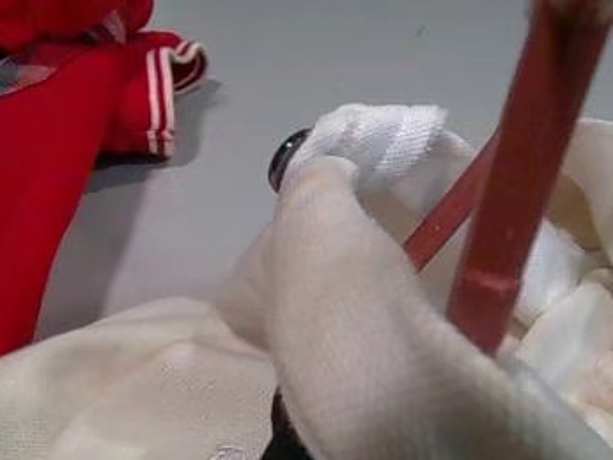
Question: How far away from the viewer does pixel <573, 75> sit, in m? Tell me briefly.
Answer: From where the picture was taken, pixel <573, 75> is about 0.062 m away.

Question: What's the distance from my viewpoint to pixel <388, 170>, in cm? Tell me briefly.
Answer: The range from the camera to pixel <388, 170> is 9.9 cm.

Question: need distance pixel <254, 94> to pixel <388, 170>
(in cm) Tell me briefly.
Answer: Pixel <254, 94> and pixel <388, 170> sit about 29.4 cm from each other.

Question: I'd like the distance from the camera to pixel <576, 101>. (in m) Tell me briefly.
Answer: From where the picture was taken, pixel <576, 101> is about 0.063 m away.

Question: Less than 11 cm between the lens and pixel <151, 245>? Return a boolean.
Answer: False

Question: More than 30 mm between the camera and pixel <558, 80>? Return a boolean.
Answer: True

